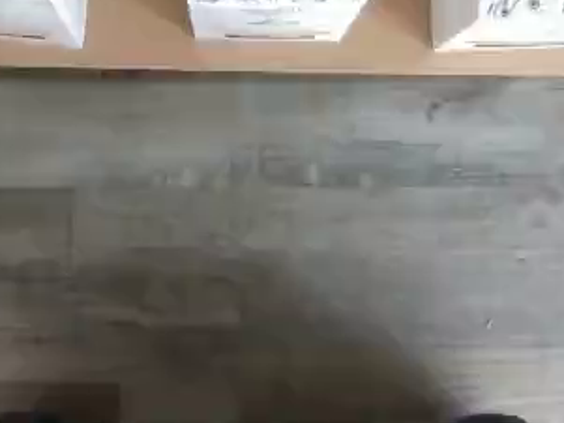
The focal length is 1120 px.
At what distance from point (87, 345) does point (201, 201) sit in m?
0.165

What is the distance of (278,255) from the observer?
3.296 feet

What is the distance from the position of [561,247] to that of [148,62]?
0.396m

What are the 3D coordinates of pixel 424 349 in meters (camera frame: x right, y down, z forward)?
(0.125, 0.122, 1.009)

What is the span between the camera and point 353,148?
1.008 metres

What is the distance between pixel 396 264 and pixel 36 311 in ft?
1.060

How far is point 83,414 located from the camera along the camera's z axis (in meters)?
0.996

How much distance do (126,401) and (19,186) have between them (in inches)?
8.47

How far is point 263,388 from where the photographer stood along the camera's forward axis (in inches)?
39.48

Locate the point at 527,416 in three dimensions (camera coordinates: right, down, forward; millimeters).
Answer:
(214, 180, 1013)

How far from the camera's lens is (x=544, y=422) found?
3.329 feet

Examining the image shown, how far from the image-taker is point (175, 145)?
1003 millimetres

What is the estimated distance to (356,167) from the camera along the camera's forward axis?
1.008m

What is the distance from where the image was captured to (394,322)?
100.8 centimetres

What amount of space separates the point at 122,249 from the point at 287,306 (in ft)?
0.510

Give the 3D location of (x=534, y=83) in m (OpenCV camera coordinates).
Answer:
(0.221, -0.113, 1.016)

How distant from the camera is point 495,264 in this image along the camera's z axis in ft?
3.321

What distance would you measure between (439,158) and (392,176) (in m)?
0.044
